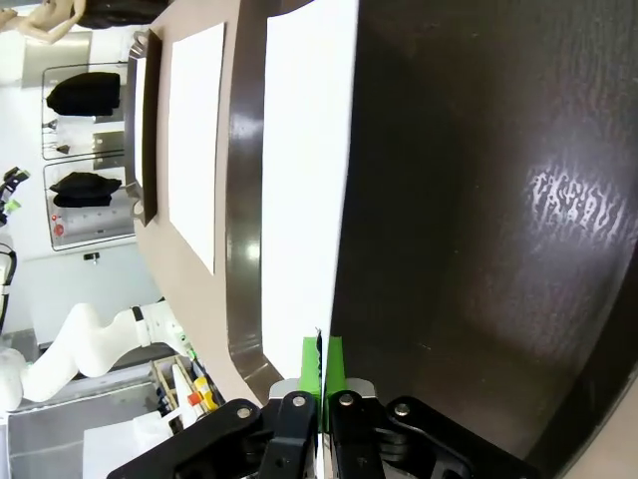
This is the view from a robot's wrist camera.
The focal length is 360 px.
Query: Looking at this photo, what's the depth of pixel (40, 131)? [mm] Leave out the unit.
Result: 3008
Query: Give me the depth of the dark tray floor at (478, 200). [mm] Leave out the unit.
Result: 140
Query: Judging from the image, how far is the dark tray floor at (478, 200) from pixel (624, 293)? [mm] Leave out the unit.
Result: 72
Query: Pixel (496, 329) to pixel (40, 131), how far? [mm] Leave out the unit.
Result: 4527
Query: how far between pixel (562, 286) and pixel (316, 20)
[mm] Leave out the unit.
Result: 185
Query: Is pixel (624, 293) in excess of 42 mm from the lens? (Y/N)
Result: Y
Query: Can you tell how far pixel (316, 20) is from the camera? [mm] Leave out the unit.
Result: 179
